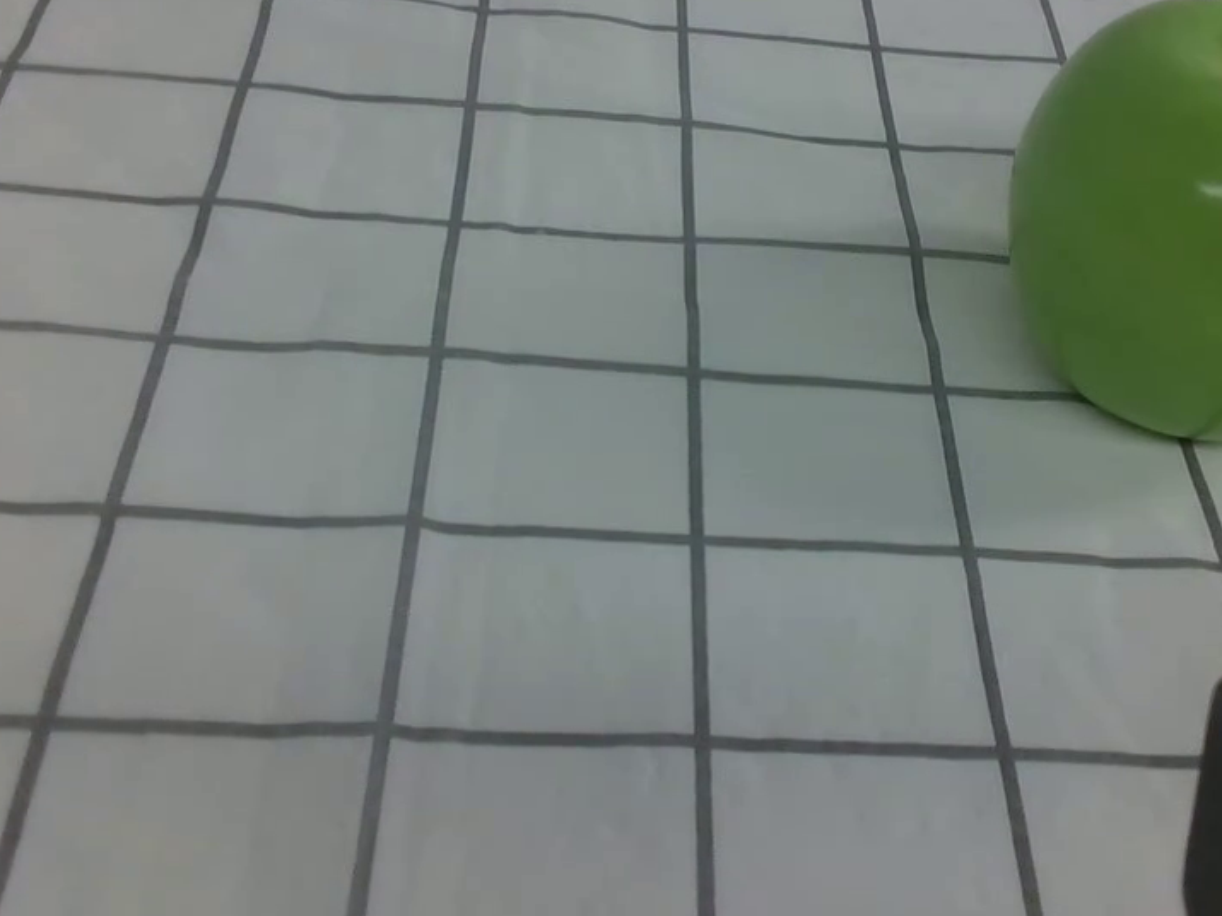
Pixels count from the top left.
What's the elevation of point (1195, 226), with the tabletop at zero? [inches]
2.1
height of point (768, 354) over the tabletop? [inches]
0.0
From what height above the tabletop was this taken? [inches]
8.0
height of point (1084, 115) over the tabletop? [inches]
2.2
